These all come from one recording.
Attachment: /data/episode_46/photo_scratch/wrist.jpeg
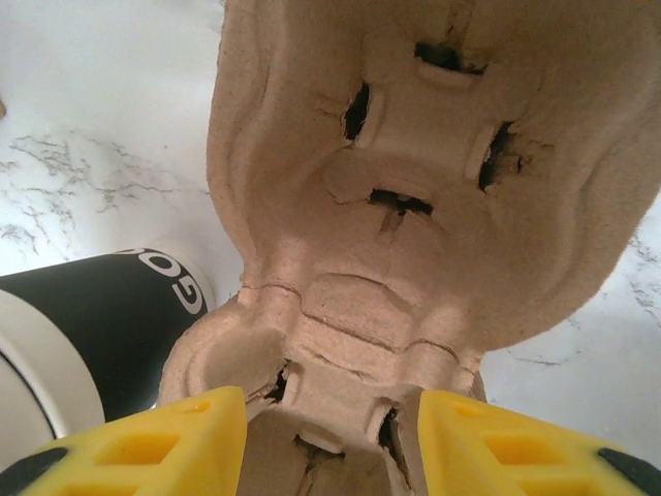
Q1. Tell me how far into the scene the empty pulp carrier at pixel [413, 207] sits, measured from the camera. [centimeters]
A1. 13.9

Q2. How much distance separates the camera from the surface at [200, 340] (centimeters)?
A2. 12.4

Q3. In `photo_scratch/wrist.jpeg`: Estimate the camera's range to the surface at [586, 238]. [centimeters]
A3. 9.3

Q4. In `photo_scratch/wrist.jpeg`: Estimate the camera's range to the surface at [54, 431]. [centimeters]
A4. 10.8

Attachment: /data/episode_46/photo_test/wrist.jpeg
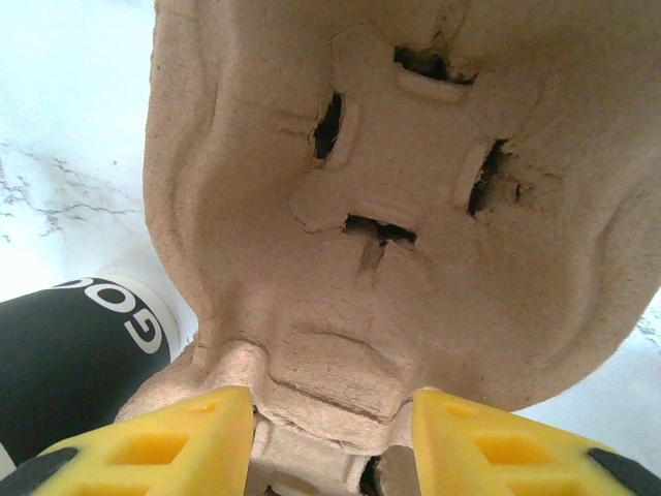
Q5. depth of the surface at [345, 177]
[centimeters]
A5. 12.0

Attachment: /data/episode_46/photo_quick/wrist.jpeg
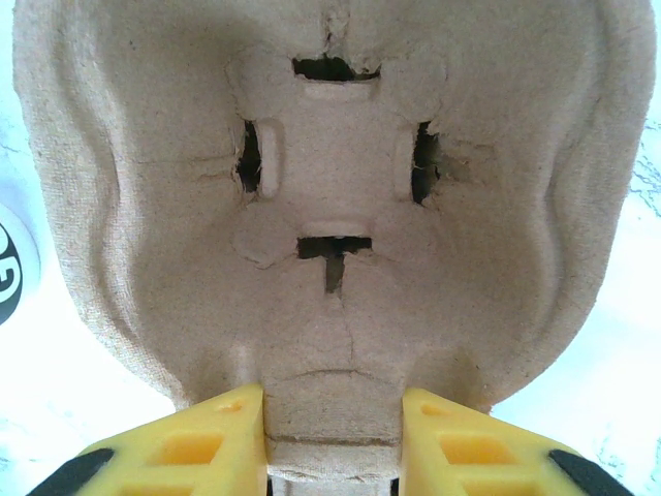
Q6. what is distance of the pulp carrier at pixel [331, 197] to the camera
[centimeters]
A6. 11.3

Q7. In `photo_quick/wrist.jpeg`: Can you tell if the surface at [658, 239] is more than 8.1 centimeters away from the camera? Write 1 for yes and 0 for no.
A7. 1

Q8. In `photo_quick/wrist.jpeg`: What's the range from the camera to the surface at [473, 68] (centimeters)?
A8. 8.6

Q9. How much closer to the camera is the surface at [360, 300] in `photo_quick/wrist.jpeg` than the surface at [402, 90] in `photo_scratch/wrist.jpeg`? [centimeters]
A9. 3.3

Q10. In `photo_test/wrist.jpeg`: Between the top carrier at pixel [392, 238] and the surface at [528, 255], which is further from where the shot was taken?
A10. top carrier at pixel [392, 238]

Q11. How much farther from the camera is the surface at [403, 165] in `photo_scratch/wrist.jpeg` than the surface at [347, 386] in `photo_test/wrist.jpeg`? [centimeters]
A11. 4.8

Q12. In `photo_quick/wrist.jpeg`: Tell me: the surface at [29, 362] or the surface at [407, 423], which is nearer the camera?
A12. surface at [407, 423]

